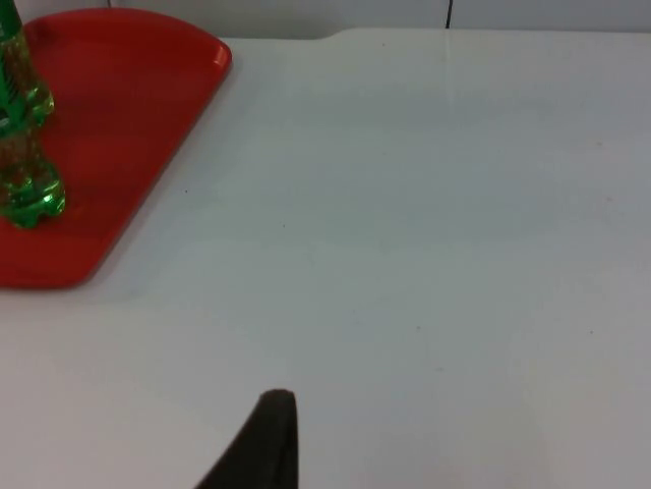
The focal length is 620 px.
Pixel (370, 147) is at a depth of 59 centimeters.
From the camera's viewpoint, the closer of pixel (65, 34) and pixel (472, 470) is pixel (472, 470).
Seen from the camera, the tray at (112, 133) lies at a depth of 61 centimeters.
